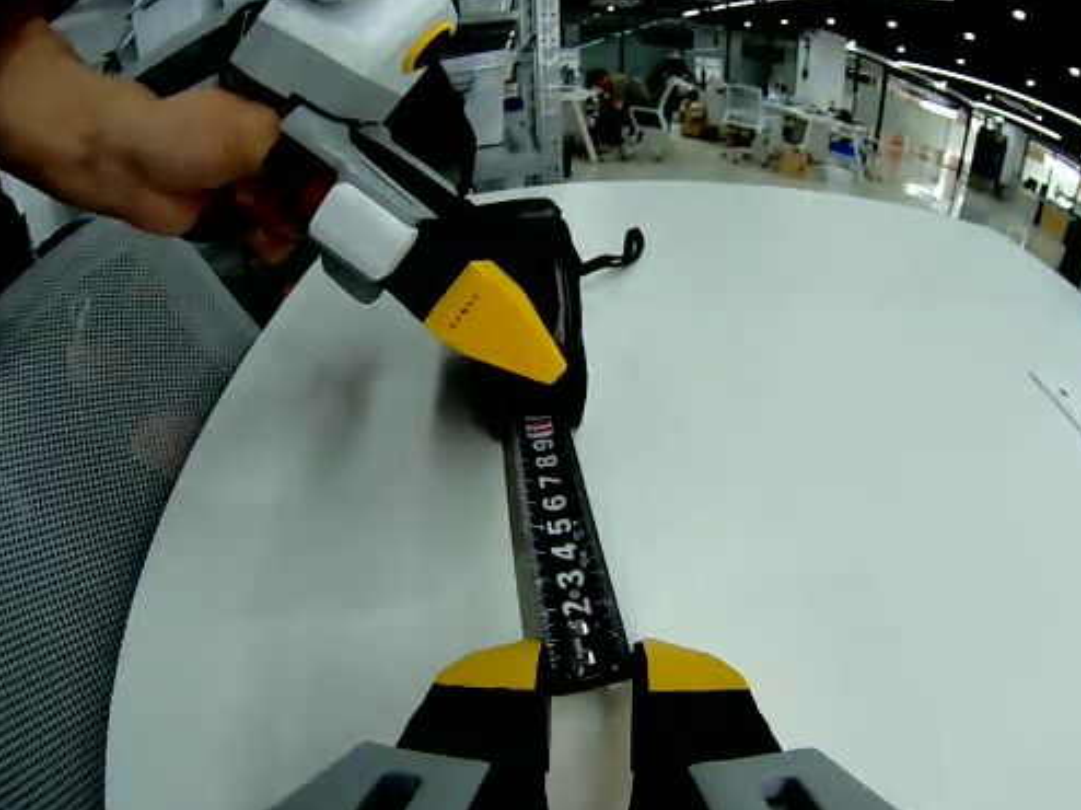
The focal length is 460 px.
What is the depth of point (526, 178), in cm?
96.8
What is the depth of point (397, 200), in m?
0.134
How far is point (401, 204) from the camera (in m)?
0.135
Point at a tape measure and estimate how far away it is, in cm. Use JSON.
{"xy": [583, 638], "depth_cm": 11.1}
